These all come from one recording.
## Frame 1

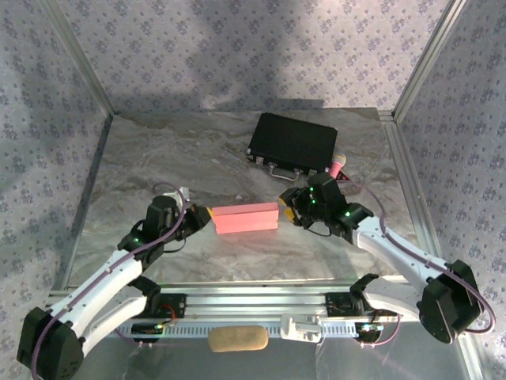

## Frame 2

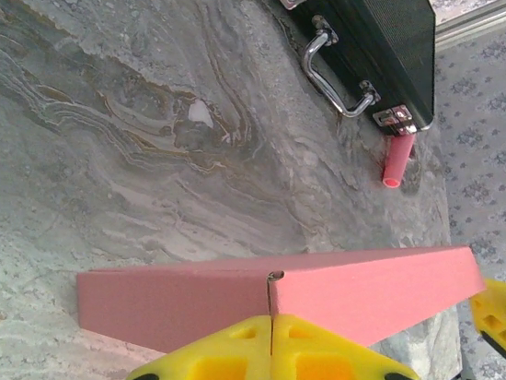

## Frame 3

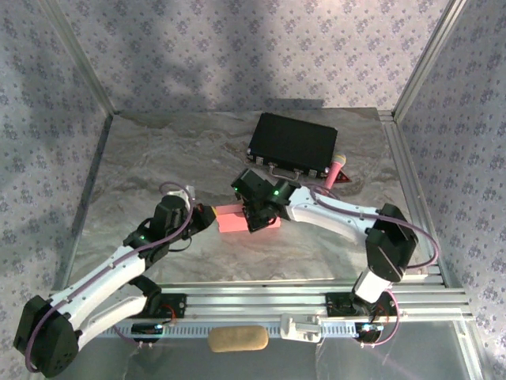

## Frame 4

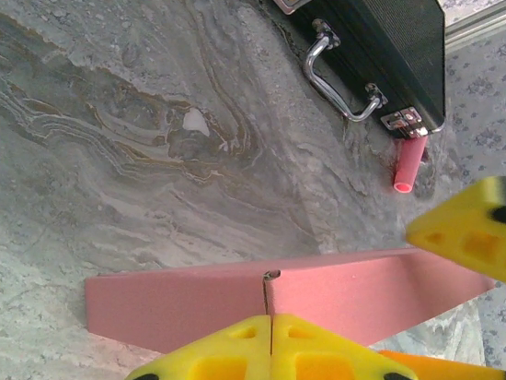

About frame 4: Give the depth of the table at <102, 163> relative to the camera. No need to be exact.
20 centimetres.
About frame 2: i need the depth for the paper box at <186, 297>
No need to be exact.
12 centimetres.
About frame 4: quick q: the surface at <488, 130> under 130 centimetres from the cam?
Yes.
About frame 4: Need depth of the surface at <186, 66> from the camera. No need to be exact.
25 centimetres.
